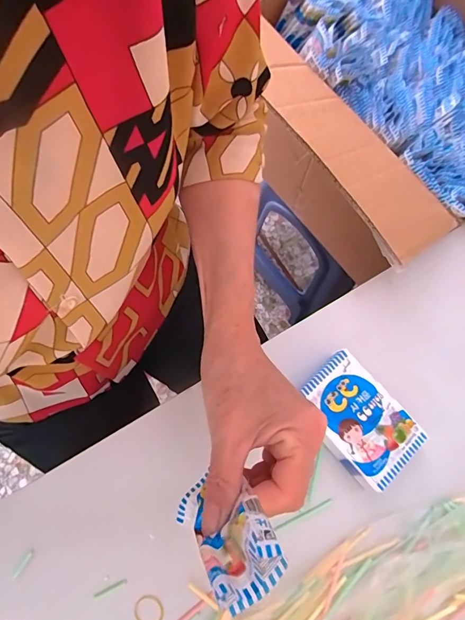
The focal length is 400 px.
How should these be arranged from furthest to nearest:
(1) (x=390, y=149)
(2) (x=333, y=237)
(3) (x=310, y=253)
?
1. (3) (x=310, y=253)
2. (2) (x=333, y=237)
3. (1) (x=390, y=149)

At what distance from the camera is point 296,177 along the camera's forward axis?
0.626 metres

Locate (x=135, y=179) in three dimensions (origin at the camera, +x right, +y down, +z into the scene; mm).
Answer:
(-57, -77, 234)

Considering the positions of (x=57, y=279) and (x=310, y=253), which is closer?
(x=57, y=279)

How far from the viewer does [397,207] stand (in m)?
0.405

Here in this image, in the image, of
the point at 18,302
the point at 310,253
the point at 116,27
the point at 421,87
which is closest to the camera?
the point at 116,27

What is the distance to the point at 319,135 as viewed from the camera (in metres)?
0.394

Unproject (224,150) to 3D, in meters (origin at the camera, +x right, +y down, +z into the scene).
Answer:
(-0.006, -0.127, 0.313)

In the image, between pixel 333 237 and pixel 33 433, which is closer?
pixel 33 433

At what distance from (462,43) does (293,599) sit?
2.284 ft

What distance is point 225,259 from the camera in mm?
286

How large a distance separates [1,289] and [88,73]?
125 mm

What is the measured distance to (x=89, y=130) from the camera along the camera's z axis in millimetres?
207

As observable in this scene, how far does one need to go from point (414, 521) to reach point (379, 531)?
0.033 meters

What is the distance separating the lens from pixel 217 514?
0.225 m

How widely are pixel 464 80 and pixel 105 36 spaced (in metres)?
0.511

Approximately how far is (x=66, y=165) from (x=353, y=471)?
323 millimetres

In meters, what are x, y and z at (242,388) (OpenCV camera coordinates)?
(0.006, 0.047, 0.236)

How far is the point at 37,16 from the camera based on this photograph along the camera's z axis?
0.535 feet

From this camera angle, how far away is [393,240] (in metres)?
0.364

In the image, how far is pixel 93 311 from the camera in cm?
28.3

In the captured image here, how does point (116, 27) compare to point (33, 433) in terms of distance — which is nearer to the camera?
point (116, 27)

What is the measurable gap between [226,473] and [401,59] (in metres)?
0.558
